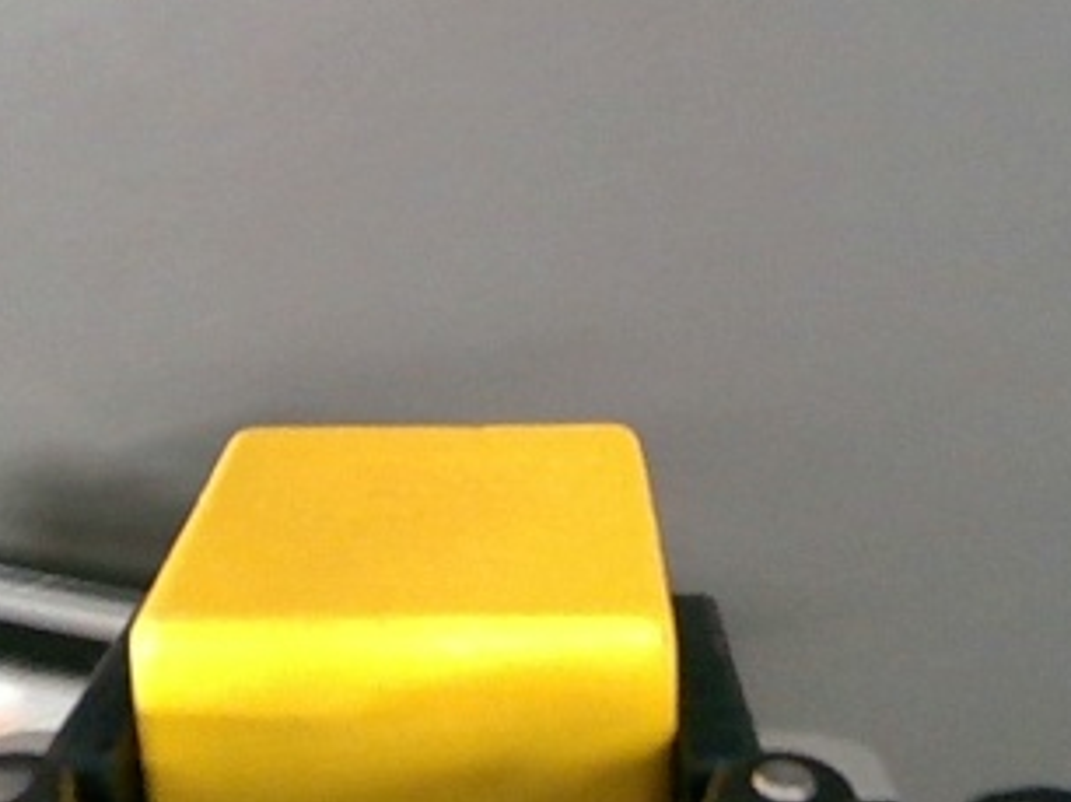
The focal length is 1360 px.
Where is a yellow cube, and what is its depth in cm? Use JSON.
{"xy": [404, 635], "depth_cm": 12.4}
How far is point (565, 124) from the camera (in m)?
0.531
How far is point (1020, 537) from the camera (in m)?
0.533
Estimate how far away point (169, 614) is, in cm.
12.6
